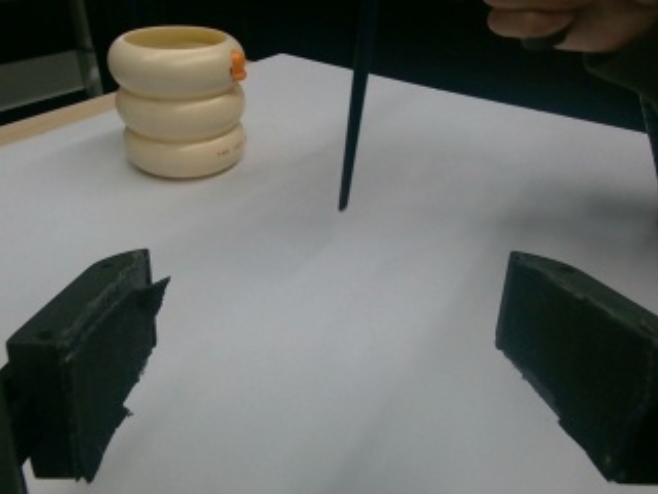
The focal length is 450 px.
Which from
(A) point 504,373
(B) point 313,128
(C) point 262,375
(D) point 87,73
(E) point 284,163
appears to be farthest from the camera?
(D) point 87,73

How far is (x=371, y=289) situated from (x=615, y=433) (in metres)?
0.20

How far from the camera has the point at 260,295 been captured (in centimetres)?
26.3

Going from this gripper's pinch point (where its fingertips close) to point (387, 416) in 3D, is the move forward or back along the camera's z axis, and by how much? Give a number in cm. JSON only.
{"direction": "forward", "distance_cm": 9.6}

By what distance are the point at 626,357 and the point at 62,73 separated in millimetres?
2000

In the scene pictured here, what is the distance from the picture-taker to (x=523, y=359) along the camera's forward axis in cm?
9.6

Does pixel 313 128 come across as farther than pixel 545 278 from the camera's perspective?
Yes

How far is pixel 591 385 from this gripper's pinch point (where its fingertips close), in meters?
0.06

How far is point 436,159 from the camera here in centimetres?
43.2

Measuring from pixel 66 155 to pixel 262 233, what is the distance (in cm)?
20.7

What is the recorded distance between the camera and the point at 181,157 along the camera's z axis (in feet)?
1.11

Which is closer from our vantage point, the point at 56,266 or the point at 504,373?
the point at 504,373

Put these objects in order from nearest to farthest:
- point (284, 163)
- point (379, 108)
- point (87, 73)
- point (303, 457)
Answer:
point (303, 457)
point (284, 163)
point (379, 108)
point (87, 73)

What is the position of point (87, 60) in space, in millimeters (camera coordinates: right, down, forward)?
(-928, -716, 1629)

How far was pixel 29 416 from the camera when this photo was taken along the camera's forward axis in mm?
59

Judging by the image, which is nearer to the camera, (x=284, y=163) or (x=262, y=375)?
(x=262, y=375)

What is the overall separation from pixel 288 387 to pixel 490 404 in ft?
0.32

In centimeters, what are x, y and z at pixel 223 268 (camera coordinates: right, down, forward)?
(-6.7, 1.4, 27.7)

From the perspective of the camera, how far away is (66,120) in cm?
48.4

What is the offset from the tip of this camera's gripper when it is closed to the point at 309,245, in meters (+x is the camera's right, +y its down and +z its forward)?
(-0.013, -0.008, 0.191)

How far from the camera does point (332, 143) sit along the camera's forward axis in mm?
439

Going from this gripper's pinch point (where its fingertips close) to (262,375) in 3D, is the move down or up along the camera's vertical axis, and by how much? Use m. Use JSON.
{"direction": "down", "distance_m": 0.056}

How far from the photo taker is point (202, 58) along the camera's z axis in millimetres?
309

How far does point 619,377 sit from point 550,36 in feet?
0.82

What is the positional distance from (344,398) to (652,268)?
0.823 ft

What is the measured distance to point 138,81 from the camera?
30.6 centimetres

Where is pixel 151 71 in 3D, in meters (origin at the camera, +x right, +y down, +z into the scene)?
(-0.124, -0.123, 0.301)
